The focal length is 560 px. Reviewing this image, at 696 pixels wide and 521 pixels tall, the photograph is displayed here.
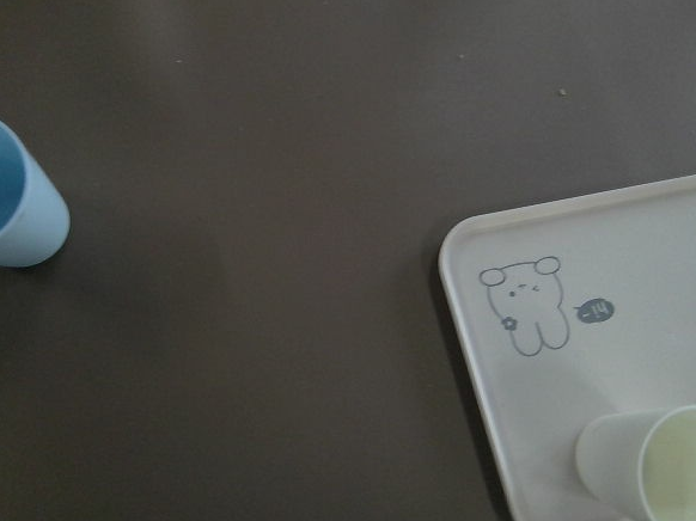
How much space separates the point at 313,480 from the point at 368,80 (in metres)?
0.274

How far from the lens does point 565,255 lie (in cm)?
39.0

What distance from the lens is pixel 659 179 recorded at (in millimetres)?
414

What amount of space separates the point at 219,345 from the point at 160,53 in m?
0.207

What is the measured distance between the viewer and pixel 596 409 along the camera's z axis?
1.220ft

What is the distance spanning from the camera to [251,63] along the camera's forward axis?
1.282ft

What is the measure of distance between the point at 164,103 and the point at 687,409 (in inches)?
14.38

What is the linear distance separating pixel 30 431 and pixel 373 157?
0.906 feet

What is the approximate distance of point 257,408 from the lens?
1.133 ft

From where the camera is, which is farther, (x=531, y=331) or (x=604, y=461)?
(x=531, y=331)

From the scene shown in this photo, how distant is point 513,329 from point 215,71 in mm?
270

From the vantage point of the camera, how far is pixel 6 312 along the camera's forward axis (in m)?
0.338

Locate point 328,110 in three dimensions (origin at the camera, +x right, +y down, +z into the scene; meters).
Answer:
(-0.014, -0.106, 0.391)

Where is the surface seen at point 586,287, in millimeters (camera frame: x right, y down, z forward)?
(165, 19, 388)

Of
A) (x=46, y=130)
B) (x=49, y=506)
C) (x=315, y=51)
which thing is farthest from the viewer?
(x=315, y=51)

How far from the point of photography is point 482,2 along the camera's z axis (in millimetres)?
425

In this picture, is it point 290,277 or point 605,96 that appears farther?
point 605,96

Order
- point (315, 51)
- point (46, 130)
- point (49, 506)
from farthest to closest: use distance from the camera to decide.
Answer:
point (315, 51) → point (46, 130) → point (49, 506)

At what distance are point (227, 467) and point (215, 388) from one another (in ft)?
0.156

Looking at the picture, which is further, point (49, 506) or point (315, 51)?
point (315, 51)

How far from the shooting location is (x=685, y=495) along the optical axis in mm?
340

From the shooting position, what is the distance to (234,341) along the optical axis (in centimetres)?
35.2

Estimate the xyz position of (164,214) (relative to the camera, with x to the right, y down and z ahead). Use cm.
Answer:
(-12.0, -3.0, 36.2)
